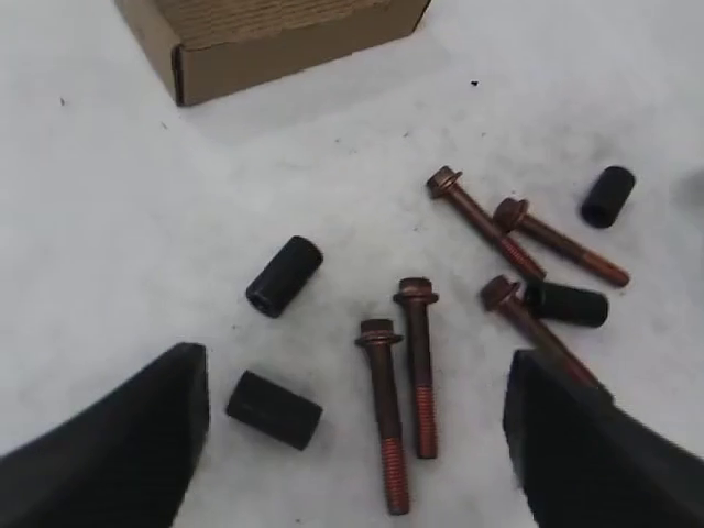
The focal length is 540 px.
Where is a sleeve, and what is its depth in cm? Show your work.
Location: (276, 410)
Edges: (234, 390), (314, 430)
Apparent size = √((314 - 234)² + (430 - 390)²) = 89 px
Real size ≈ 3.4 cm
Depth = focal length · real size / apparent size = 540 · 3.4 / 89 = 20.6 cm
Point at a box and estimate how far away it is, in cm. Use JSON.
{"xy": [276, 45], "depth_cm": 26.0}
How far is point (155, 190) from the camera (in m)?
0.243
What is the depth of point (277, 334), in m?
0.229
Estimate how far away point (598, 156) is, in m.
0.317
